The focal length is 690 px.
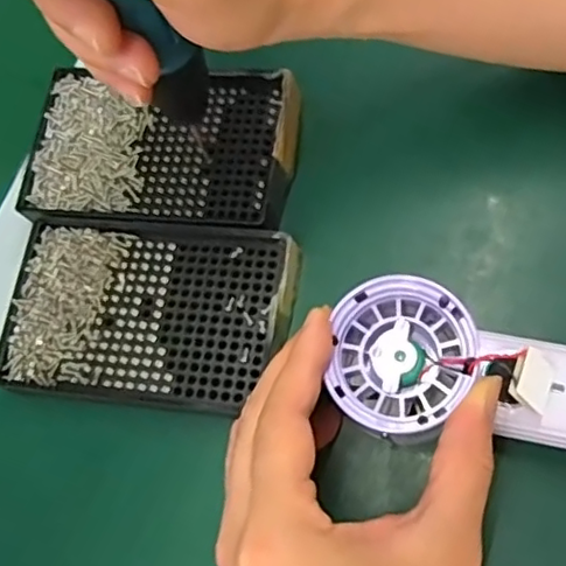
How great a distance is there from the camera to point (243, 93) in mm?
375

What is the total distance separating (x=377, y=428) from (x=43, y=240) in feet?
0.670

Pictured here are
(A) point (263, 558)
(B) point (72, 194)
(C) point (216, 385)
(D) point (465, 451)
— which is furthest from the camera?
(B) point (72, 194)

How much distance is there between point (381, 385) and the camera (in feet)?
0.912

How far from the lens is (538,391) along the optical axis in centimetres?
25.5

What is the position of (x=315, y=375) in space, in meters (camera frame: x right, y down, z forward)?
(0.012, 0.034, 0.258)

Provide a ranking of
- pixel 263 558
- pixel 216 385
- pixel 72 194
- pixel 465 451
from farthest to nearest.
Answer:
pixel 72 194 > pixel 216 385 > pixel 465 451 > pixel 263 558

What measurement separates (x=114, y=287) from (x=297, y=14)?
171mm

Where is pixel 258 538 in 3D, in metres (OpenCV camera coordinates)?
(-0.007, 0.081, 0.224)

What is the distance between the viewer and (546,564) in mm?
293

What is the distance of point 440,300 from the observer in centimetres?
28.0

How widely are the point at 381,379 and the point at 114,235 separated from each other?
0.536ft

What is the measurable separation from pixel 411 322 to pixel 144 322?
138 millimetres

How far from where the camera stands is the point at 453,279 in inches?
13.29

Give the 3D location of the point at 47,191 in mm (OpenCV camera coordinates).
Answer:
(-123, -48, 374)

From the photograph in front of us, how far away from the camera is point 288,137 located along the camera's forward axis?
353 millimetres

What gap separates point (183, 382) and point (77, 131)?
0.499ft

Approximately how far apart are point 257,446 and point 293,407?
1.8cm

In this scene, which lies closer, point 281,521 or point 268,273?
point 281,521

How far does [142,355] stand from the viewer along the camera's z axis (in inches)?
13.52

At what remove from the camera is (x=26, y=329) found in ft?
1.160
